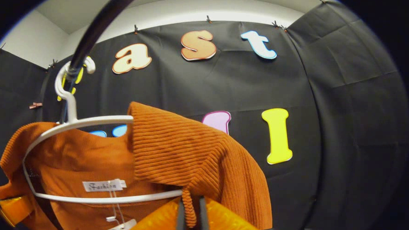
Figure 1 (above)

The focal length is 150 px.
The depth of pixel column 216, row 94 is 69.3 cm.
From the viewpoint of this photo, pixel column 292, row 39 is 85.3 cm away.
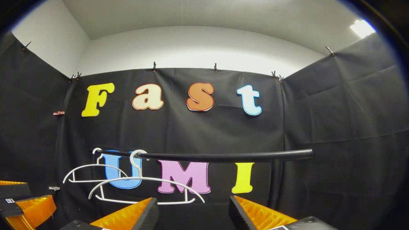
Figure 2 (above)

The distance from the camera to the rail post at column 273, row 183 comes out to 92.8 cm.
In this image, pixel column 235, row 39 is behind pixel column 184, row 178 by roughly 92.6 cm.
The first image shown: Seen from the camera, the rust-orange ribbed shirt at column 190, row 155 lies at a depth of 12.0 cm.
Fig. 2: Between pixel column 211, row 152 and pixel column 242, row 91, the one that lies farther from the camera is pixel column 242, row 91.
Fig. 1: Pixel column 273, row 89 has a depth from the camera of 72.6 cm.
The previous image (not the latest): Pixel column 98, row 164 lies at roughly 12.8 cm from the camera.
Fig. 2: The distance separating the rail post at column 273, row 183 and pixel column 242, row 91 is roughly 85.0 cm.
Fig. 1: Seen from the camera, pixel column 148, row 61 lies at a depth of 72.1 cm.
